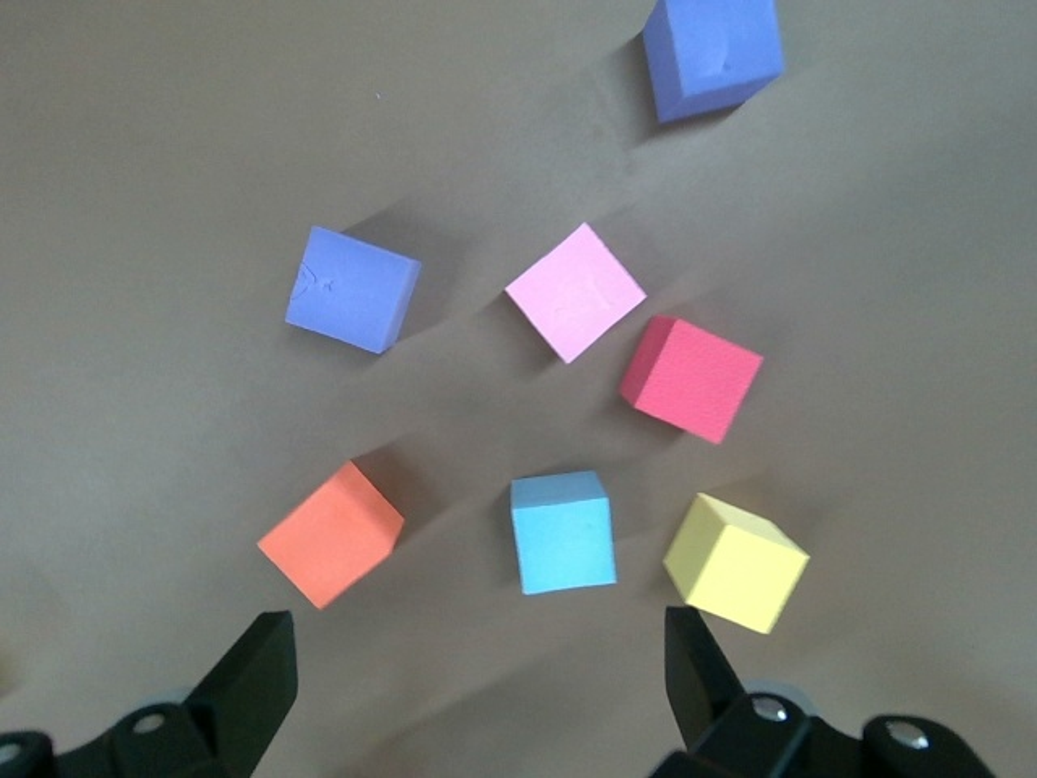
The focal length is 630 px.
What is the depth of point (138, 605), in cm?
46.7
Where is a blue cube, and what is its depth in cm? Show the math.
Pixel: (354, 287)
Opposite edges: (336, 338), (367, 244)
Size in pixels = sqrt((367 - 336)^2 + (338 - 244)^2) = 99 px
Physical size: about 5.9 cm
Distance from the camera = focal length * physical size / size in pixels = 630 * 5.9 / 99 = 37.5 cm
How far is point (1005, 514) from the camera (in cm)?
46.9
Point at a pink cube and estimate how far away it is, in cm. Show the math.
Pixel: (577, 290)
Opposite edges: (536, 326), (616, 260)
Size in pixels = sqrt((616 - 536)^2 + (326 - 260)^2) = 104 px
Physical size: about 6.2 cm
Distance from the camera = focal length * physical size / size in pixels = 630 * 6.2 / 104 = 37.6 cm
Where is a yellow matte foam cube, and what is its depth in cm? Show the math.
Pixel: (733, 566)
Opposite edges: (676, 536), (789, 593)
Size in pixels = sqrt((789 - 676)^2 + (593 - 536)^2) = 127 px
Physical size: about 8.3 cm
Distance from the camera = focal length * physical size / size in pixels = 630 * 8.3 / 127 = 41.2 cm
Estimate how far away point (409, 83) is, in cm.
40.8
